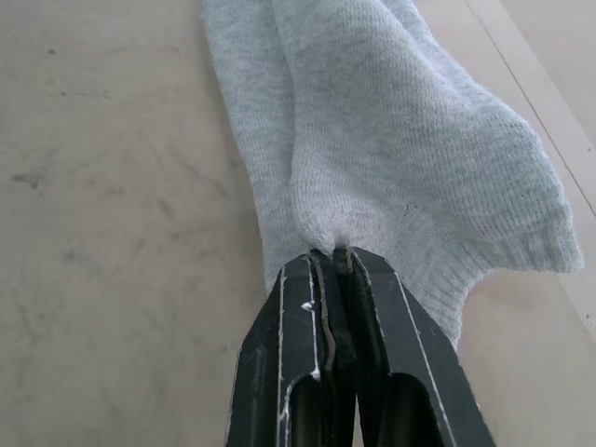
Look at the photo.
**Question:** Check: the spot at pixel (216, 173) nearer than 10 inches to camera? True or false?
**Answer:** True.

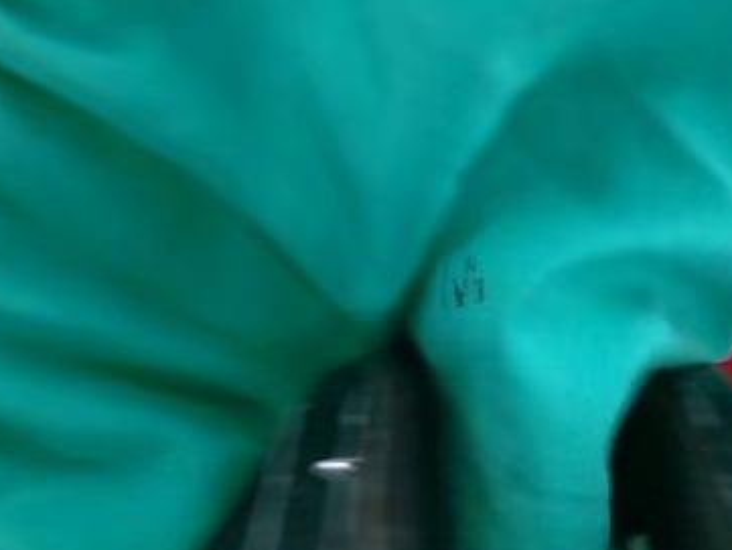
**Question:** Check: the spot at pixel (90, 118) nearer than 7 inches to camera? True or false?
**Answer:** True.

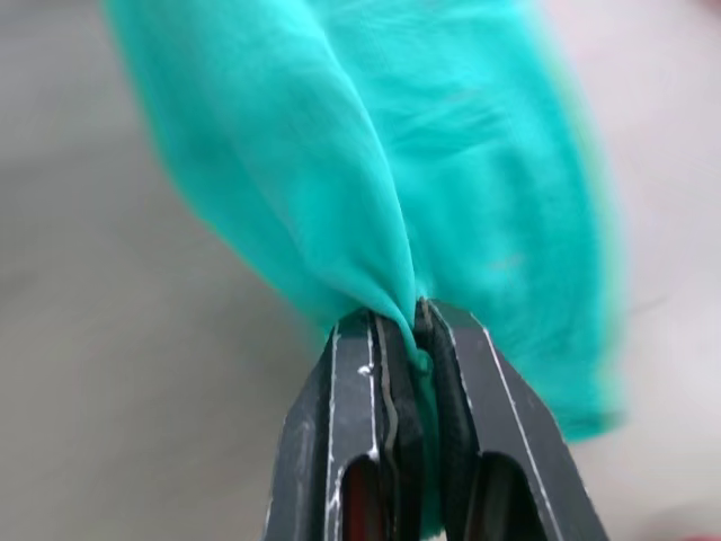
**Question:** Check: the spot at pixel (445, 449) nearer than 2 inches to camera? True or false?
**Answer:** False.

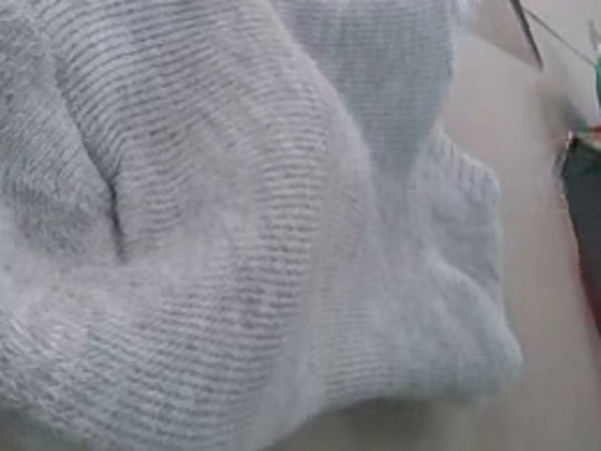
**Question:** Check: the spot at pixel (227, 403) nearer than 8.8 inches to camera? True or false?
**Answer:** True.

